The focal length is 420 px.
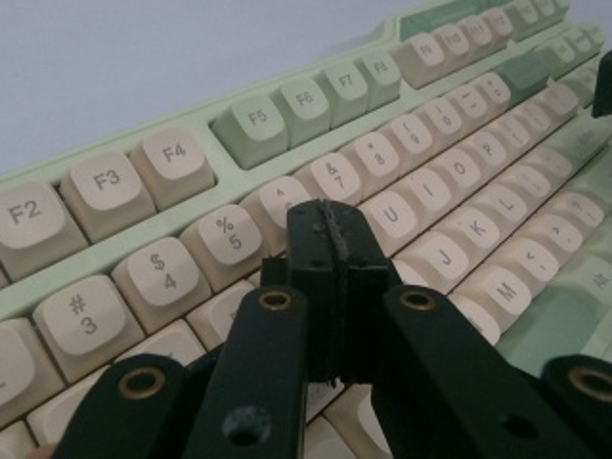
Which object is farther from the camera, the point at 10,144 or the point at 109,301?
the point at 10,144

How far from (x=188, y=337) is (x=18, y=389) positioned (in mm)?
33

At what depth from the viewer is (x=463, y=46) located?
17.7 cm

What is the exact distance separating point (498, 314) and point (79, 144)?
14.9 centimetres

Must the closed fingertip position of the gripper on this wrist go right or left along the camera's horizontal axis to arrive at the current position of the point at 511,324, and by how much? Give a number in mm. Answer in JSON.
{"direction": "right", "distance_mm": 57}

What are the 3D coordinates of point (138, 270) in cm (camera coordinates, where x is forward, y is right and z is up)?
(9.1, -3.8, -0.9)

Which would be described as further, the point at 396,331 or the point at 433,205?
the point at 433,205

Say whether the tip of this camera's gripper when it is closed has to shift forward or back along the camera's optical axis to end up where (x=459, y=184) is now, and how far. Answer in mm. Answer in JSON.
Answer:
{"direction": "forward", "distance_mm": 31}

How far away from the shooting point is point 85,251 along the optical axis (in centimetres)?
9.5

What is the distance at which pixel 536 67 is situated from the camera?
0.627 ft

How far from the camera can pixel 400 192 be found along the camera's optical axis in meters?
0.133

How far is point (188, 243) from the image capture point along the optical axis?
0.328 feet

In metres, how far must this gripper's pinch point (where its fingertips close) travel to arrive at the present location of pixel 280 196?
0.015

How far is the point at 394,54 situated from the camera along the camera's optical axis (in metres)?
0.167

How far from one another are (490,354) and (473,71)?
158 mm

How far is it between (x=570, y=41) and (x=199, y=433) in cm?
24.7

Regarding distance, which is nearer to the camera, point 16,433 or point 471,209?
point 16,433

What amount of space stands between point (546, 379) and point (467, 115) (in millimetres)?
122

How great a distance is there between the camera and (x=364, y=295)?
0.077 m

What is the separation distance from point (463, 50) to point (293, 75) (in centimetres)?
7.8

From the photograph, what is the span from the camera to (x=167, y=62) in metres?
0.178

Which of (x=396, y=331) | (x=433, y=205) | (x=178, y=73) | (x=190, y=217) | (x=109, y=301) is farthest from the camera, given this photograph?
(x=178, y=73)

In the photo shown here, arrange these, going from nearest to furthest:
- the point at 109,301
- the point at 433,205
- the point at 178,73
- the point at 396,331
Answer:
the point at 396,331 → the point at 109,301 → the point at 433,205 → the point at 178,73

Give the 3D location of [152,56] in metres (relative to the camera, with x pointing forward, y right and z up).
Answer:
(0.177, -0.068, 0.076)

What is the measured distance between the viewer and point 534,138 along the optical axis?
0.570ft

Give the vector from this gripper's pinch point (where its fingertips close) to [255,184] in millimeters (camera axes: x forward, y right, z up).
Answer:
(9, -17, 15)

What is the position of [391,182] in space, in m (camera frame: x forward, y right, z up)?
(0.138, 0.027, 0.015)
